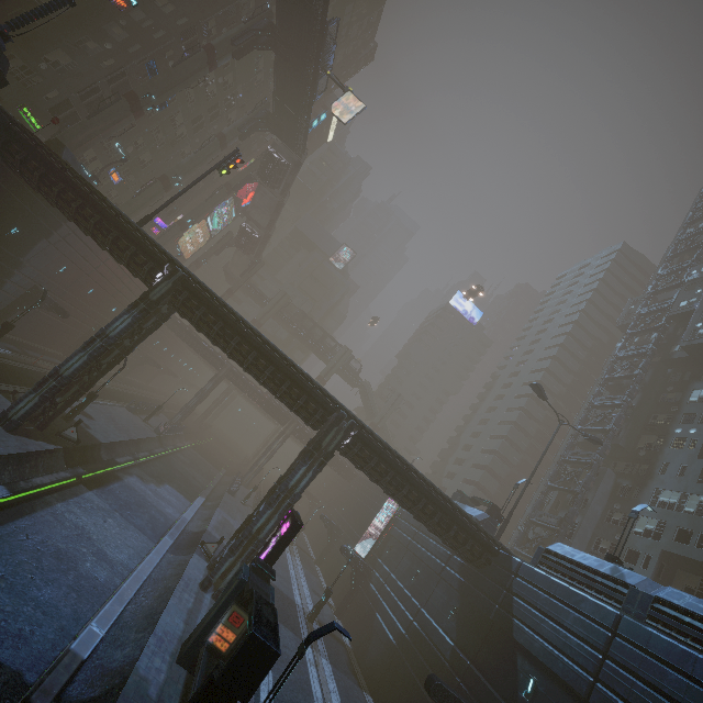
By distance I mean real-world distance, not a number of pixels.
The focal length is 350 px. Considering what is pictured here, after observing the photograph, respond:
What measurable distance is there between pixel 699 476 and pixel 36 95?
66.0 metres

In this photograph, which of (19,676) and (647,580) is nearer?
(19,676)

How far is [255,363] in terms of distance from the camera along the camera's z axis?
70.1 feet

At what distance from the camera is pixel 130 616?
14.7 metres

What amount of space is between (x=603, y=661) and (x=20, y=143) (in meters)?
38.9

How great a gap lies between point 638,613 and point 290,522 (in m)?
15.6

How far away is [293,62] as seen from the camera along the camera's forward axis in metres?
37.3

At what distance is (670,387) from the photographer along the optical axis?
127ft

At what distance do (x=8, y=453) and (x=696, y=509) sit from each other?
46614 millimetres

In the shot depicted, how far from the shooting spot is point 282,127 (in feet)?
149

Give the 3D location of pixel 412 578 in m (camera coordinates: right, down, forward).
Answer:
(4.81, 17.89, 27.72)

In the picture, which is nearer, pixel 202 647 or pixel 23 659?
pixel 23 659

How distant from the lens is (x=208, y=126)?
50.1 m

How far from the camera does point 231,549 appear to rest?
63.3 ft

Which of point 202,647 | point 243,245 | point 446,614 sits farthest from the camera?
point 243,245

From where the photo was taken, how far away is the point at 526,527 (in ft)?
124

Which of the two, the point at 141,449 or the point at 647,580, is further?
the point at 141,449

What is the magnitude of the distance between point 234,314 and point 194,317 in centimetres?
225

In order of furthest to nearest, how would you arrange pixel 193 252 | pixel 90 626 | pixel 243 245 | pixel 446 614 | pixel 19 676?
pixel 193 252 → pixel 243 245 → pixel 446 614 → pixel 90 626 → pixel 19 676

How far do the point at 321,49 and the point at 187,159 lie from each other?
1905 centimetres

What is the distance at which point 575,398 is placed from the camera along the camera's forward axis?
208ft

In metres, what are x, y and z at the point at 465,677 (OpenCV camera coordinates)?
(5.95, 17.05, 18.41)

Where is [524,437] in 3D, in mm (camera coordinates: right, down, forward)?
(28501, 14205, 57906)
